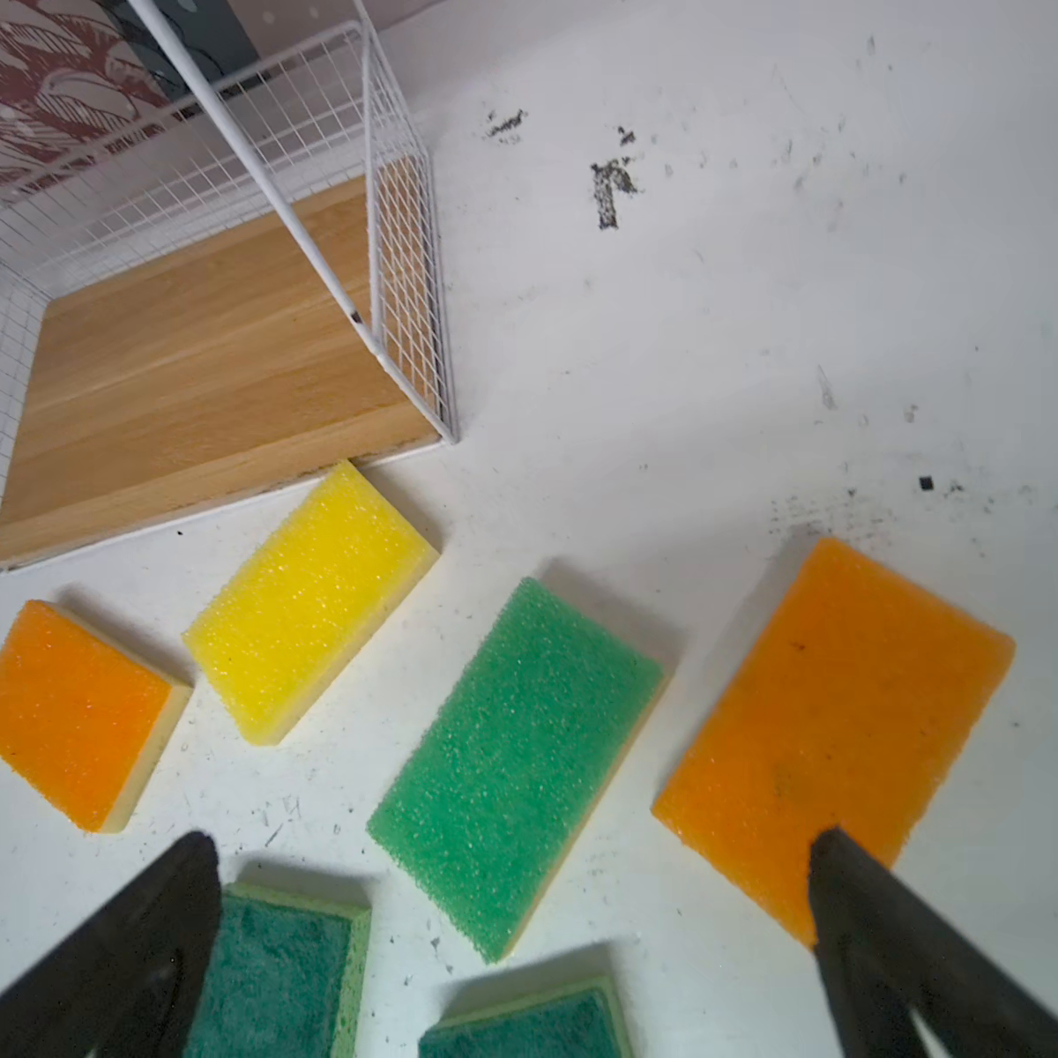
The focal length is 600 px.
In image terms, the vertical direction the dark green sponge near [284, 975] must move to reach the orange sponge near [866, 681] is up.
The dark green sponge near [284, 975], as compared with the orange sponge near [866, 681], is found further to the left in the image.
